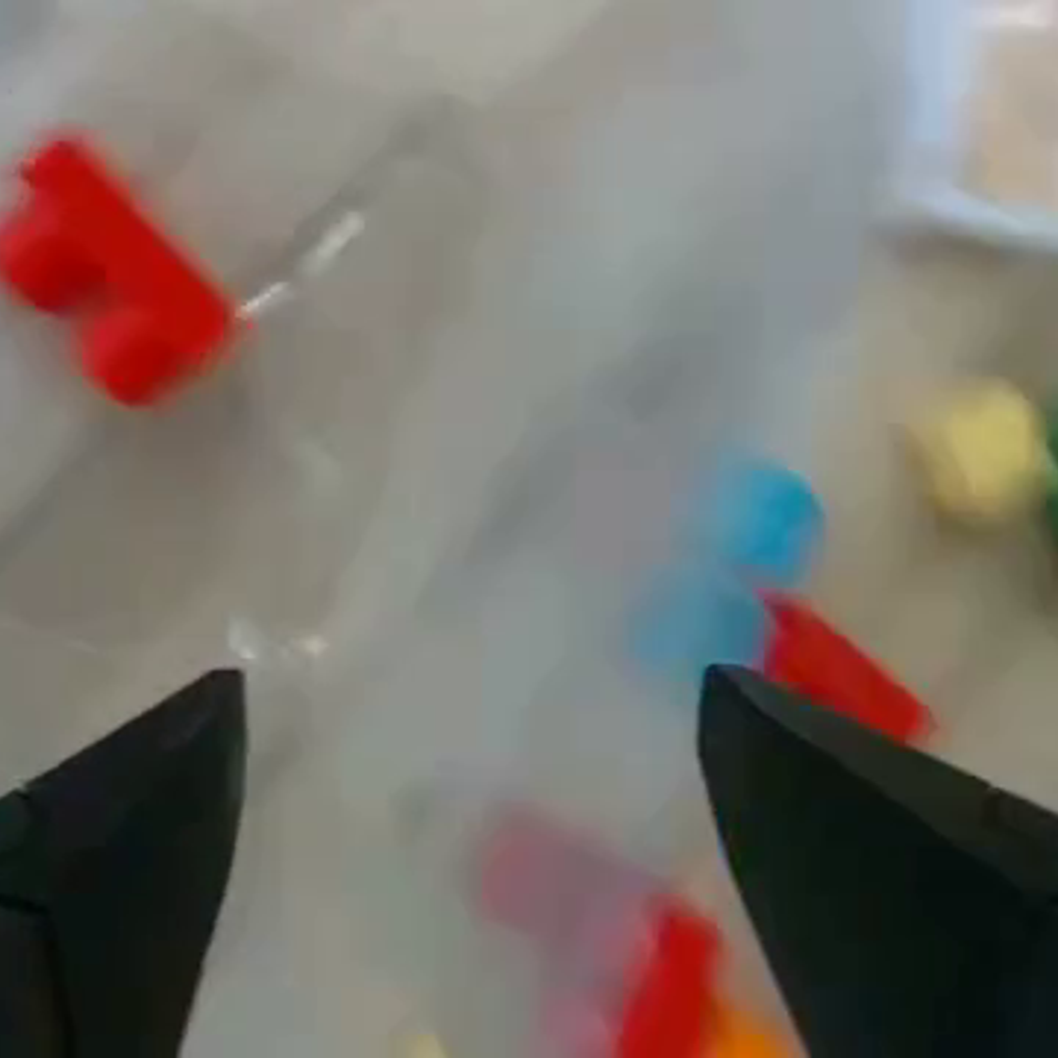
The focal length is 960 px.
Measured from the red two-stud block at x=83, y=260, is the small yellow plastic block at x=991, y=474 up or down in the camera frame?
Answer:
down
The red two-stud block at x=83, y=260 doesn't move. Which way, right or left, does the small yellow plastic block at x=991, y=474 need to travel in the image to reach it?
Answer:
left
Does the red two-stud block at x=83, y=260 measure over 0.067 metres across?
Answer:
no
